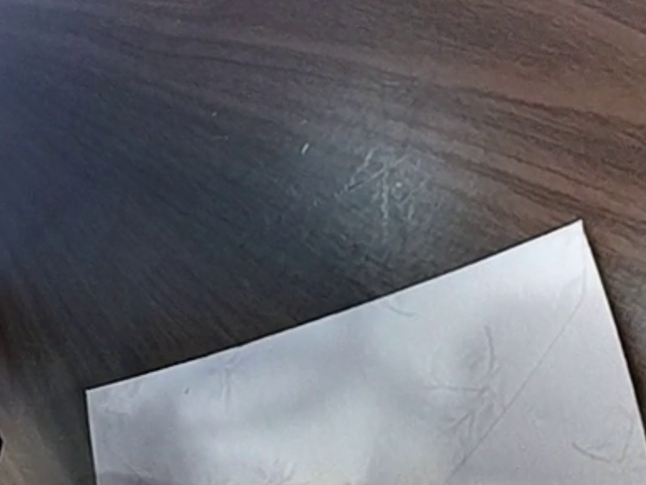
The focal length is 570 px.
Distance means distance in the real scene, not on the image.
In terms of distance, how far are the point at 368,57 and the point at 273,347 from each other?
82 millimetres

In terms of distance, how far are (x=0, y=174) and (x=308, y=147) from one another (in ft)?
0.633

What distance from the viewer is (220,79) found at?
18.0cm

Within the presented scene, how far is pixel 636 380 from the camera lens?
3.86 inches

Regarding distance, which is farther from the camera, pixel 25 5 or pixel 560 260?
pixel 25 5

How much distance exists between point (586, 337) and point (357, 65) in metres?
0.093

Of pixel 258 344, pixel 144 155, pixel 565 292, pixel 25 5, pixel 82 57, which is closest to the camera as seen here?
pixel 565 292

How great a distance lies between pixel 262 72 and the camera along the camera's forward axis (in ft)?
0.560

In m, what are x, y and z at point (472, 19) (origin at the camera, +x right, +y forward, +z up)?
(0.039, 0.136, 0.058)

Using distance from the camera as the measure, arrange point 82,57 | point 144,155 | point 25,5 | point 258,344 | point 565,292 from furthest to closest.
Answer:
point 25,5, point 82,57, point 144,155, point 258,344, point 565,292

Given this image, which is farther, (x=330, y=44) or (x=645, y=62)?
(x=330, y=44)

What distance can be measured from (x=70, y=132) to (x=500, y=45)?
0.593 feet

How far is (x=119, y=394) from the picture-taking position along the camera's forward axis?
170 millimetres

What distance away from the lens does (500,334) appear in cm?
11.5

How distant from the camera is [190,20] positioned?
0.650 ft

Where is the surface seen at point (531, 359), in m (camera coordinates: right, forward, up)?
(0.043, 0.110, -0.024)

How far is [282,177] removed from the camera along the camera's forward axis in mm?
156

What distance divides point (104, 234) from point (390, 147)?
11.2 centimetres

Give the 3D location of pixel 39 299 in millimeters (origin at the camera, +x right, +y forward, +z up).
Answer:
(-115, 210, -23)

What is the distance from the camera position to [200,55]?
0.621ft

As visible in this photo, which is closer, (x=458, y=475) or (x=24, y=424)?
(x=458, y=475)

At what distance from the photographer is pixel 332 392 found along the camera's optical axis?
13.2 centimetres

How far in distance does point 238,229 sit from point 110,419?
77mm
